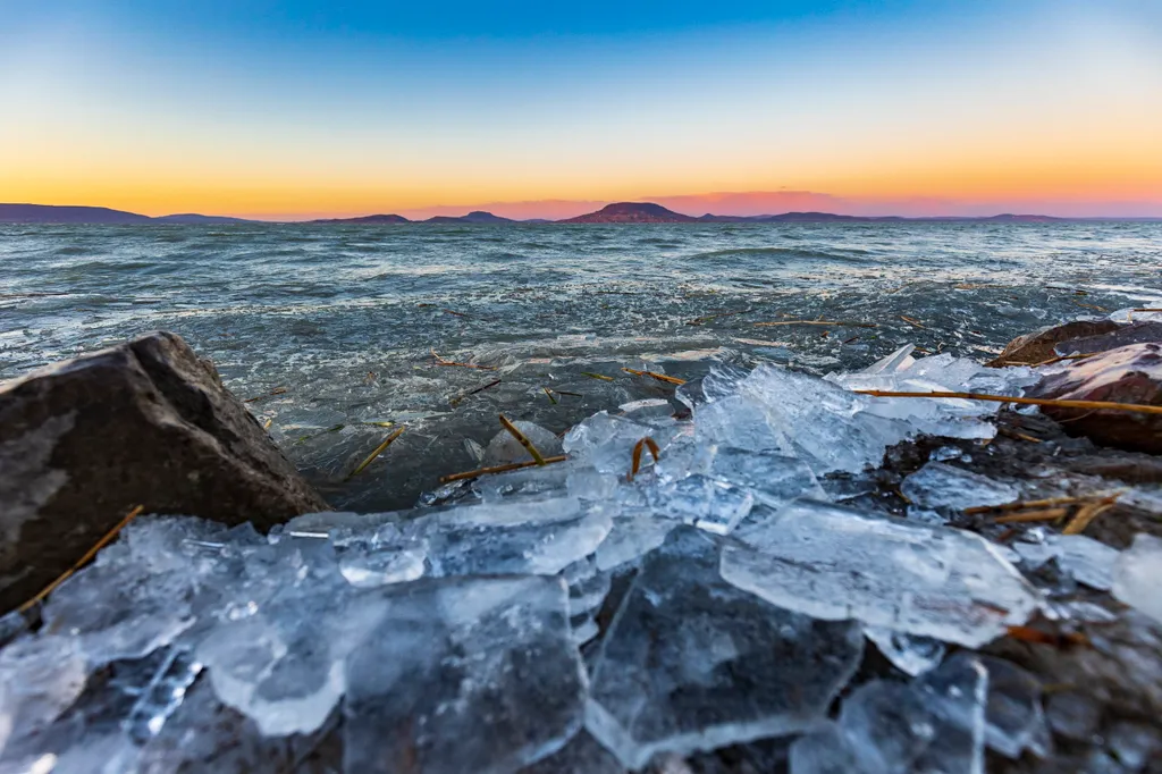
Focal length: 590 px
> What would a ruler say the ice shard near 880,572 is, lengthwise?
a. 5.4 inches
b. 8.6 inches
b. 8.6 inches
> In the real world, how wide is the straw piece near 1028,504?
0.3 inches
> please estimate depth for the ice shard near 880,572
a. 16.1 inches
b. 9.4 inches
a. 16.1 inches
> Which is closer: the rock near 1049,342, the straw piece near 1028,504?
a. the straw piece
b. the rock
a. the straw piece
